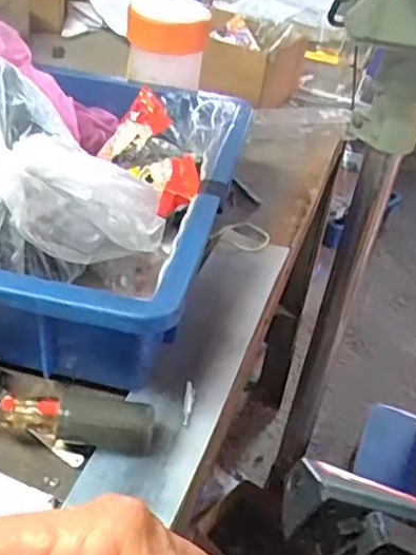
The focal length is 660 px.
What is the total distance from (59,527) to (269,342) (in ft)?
3.341

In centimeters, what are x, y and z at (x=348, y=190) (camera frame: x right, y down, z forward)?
(35.6, -22.1, 166.4)

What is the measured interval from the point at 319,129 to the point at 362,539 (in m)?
0.467

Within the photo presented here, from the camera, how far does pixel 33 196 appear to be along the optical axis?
34.7cm

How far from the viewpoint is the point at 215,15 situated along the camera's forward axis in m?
0.748

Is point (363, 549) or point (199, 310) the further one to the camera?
point (199, 310)

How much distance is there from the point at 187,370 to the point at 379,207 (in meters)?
0.407

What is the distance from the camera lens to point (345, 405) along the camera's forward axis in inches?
50.89

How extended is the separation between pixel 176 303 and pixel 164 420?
7.1cm

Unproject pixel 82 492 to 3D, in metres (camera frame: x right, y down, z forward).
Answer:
(-0.061, 0.104, 0.323)

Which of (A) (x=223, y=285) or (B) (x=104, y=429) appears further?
(A) (x=223, y=285)

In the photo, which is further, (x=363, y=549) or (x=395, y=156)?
(x=395, y=156)

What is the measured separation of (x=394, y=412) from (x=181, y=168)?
2.541 feet

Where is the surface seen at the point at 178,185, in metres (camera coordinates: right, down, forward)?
(-0.020, -0.064, 0.449)

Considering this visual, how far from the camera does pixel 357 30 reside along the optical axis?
0.514m

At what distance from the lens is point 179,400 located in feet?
1.232

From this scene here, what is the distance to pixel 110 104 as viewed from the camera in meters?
0.555

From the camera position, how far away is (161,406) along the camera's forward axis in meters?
0.370

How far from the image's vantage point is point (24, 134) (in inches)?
14.58

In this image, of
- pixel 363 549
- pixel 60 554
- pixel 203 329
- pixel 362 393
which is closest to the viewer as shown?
pixel 60 554

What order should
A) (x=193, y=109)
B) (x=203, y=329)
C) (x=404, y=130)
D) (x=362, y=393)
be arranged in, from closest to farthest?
1. (x=203, y=329)
2. (x=193, y=109)
3. (x=404, y=130)
4. (x=362, y=393)

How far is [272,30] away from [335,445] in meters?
0.801

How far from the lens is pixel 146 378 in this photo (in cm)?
37.3
